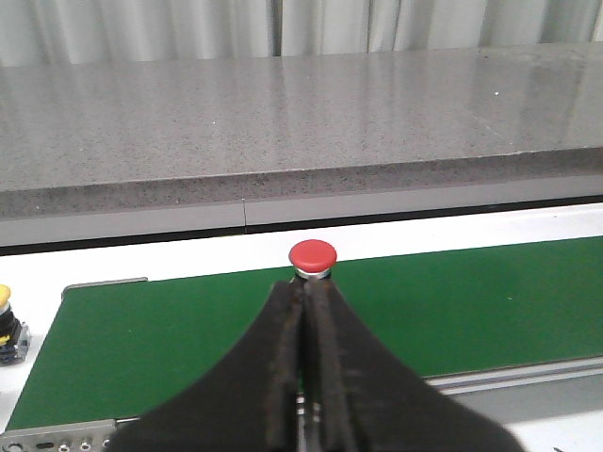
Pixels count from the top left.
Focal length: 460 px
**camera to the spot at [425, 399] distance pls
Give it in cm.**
Its depth is about 6.7 cm.

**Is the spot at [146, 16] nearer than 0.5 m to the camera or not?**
No

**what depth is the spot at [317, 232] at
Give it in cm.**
Close to 63.7 cm.

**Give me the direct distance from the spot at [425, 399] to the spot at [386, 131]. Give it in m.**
About 0.656 m, straight-line.

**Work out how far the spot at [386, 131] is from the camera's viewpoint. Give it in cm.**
Its depth is about 69.9 cm.

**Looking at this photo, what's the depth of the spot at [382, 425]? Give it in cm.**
It's about 6.1 cm away.

